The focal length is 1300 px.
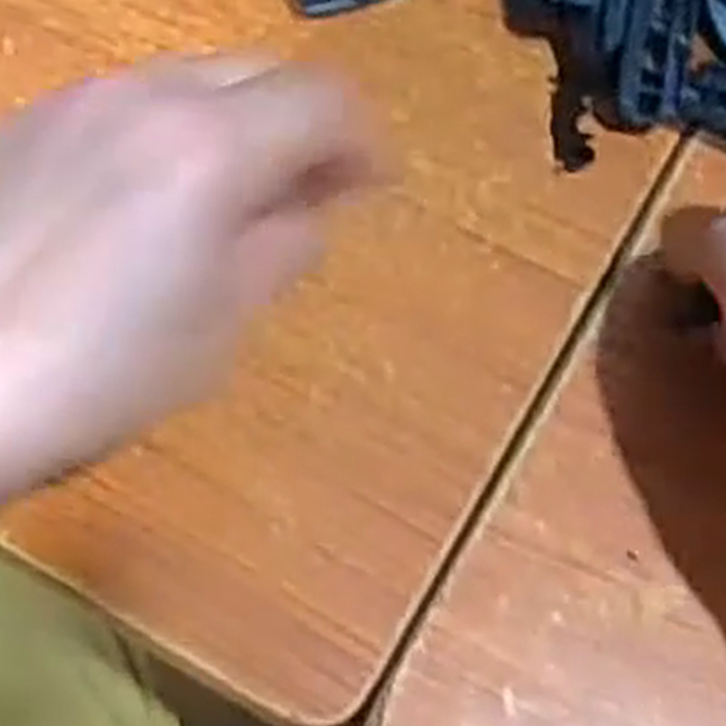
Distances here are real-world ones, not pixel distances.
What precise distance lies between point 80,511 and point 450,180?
15.7 centimetres

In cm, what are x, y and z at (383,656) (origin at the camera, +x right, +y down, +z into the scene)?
(0.6, 8.1, 35.9)

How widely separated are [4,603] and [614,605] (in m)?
0.22

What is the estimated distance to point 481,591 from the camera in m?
0.37

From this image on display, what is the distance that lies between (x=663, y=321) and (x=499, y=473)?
0.07 metres

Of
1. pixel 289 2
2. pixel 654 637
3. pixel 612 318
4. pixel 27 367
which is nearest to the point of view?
pixel 27 367

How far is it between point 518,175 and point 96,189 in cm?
17.9

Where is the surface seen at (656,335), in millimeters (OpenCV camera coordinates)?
(89, -8, 399)

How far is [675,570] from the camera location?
371 mm

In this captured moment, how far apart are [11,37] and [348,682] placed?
0.796 ft

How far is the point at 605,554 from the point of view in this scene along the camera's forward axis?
14.64 inches

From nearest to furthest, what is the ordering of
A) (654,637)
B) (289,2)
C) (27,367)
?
(27,367) < (654,637) < (289,2)

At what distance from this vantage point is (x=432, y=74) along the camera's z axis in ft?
1.42

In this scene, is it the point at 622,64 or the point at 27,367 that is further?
the point at 622,64

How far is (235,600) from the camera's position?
1.192 ft

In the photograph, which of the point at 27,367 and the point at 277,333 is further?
the point at 277,333

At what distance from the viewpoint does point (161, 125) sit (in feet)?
0.93

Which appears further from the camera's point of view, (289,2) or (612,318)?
(289,2)

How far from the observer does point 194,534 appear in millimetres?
371

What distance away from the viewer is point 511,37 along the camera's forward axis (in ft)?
1.45

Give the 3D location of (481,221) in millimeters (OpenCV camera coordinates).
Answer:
(38, -45, 413)

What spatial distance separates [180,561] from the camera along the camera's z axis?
0.37m

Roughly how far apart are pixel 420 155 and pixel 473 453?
10.2 cm
